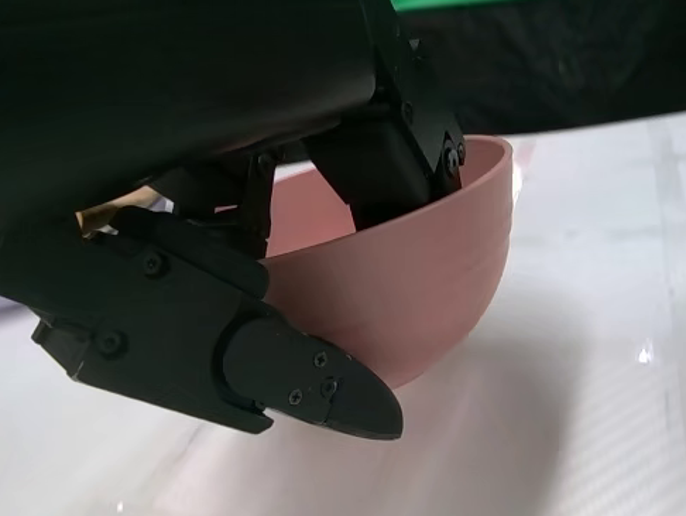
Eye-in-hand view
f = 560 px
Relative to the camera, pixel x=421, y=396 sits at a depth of 19.6 centimetres.
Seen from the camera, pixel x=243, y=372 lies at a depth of 9.6 centimetres.
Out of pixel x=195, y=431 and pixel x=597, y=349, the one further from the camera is pixel x=195, y=431.
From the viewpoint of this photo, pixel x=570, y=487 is 14.5 centimetres away.
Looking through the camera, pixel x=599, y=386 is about 17.5 centimetres away.
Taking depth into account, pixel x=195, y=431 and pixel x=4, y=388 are 14.6 centimetres apart.
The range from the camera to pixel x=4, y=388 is 30.4 centimetres.
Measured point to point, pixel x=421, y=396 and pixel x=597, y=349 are 6.4 centimetres apart.
